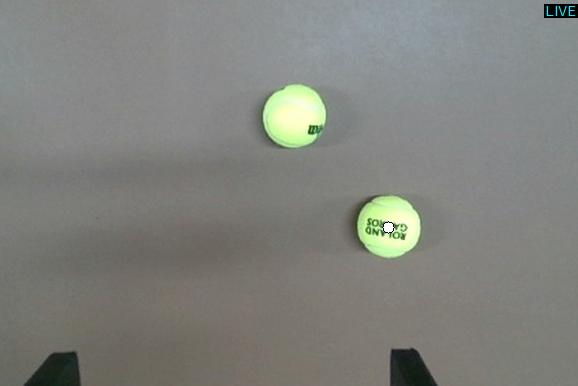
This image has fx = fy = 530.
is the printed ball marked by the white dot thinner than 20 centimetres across Yes.
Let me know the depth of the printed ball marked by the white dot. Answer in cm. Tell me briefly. The printed ball marked by the white dot is at a depth of 56.1 centimetres.
